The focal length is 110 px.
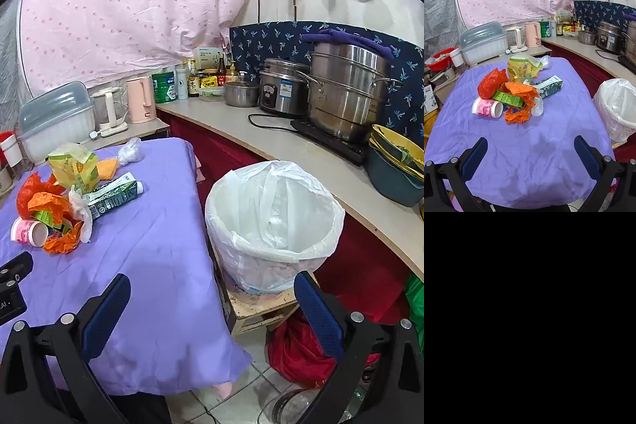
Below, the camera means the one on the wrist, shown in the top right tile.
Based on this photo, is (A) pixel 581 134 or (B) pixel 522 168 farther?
(A) pixel 581 134

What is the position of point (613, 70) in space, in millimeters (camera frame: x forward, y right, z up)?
(421, 452, 193)

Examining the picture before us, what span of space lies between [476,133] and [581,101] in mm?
372

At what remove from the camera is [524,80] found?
13.03 inches

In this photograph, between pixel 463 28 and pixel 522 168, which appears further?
pixel 463 28

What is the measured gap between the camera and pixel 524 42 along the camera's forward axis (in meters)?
0.857

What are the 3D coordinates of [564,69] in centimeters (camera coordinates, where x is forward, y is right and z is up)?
(50.6, 17.7, 18.8)

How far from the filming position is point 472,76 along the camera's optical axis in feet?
1.783

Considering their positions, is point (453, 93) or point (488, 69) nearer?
point (453, 93)

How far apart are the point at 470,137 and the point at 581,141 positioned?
314 mm

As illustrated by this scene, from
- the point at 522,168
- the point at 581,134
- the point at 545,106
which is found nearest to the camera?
the point at 522,168

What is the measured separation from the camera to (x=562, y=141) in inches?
10.34

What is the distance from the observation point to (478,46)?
2.077 ft

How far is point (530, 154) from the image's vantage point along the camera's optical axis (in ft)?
0.808

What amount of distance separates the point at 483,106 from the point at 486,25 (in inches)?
30.16

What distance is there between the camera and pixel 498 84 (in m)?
0.304

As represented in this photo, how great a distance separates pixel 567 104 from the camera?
347 mm

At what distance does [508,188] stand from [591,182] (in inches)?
7.93

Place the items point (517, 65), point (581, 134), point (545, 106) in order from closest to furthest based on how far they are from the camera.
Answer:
point (581, 134)
point (517, 65)
point (545, 106)

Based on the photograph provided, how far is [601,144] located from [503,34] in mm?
910

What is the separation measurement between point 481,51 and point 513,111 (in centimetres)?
64.6

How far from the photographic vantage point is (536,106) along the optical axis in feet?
1.057

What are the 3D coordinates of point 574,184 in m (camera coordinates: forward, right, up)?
(0.181, 0.104, -0.183)
